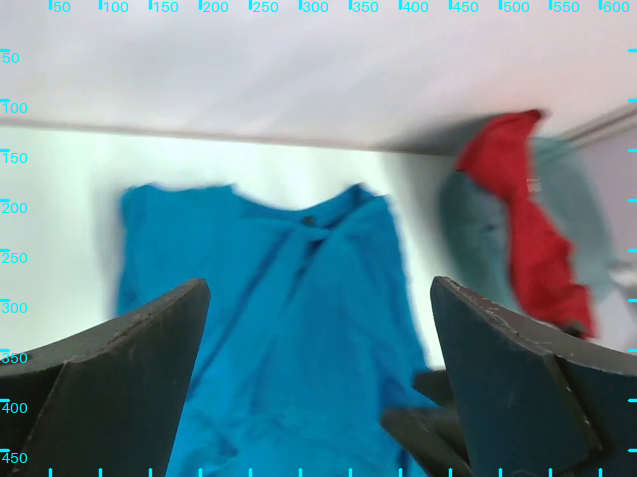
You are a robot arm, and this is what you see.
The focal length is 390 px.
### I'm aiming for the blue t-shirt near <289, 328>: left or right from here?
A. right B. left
B

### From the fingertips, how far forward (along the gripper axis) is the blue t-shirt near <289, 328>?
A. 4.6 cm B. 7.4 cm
B

